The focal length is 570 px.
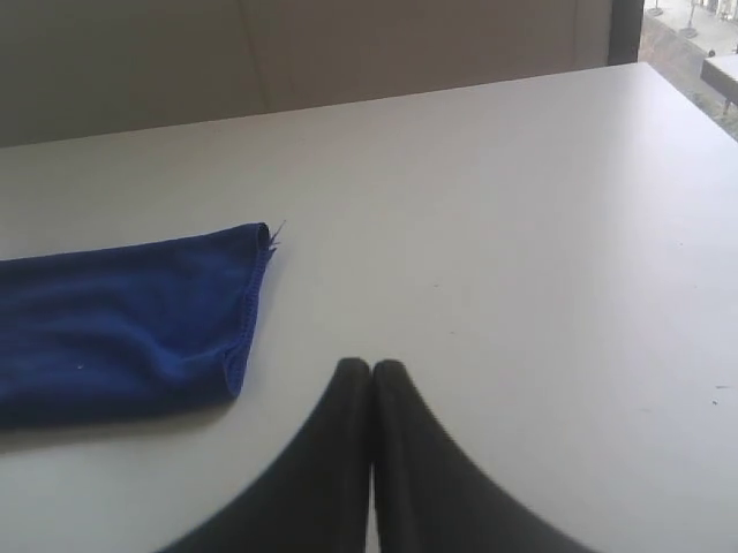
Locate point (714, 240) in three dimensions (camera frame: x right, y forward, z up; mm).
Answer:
(237, 391, 8)

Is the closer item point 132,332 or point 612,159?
point 132,332

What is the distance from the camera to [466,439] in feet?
0.96

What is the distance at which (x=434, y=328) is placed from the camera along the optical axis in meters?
0.36

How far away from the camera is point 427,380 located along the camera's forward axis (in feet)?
1.08

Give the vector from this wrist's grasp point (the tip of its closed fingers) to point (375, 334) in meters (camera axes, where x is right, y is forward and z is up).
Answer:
(0.004, 0.247, -0.019)

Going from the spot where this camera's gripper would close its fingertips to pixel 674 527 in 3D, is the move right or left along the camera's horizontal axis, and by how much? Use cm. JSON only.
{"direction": "right", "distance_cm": 12.9}

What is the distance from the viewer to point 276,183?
1.841 ft

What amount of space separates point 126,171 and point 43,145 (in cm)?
19.3

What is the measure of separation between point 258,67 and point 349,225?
44.4 centimetres

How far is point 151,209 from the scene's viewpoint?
1.832 feet

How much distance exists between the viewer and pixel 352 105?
0.70m

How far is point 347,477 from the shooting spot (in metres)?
0.07

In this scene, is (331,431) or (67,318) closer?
(331,431)

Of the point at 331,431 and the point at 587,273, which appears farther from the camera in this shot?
the point at 587,273

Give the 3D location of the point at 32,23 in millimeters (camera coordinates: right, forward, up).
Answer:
(-450, 772, 309)

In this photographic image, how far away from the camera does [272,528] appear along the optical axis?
62 millimetres

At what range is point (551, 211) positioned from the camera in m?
0.45

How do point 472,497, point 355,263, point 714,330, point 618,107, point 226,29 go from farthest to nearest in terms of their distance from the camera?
point 226,29 → point 618,107 → point 355,263 → point 714,330 → point 472,497

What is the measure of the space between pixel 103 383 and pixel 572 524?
10.51 inches

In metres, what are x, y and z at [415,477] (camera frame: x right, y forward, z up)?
(0.006, 0.074, -0.029)

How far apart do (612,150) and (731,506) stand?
339 millimetres

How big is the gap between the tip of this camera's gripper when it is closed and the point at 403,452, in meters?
0.04

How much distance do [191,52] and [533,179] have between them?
54.6 cm

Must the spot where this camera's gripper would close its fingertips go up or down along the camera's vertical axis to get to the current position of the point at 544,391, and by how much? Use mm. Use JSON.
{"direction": "down", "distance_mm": 42}

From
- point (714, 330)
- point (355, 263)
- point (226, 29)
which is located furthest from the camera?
point (226, 29)

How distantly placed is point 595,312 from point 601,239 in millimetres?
80
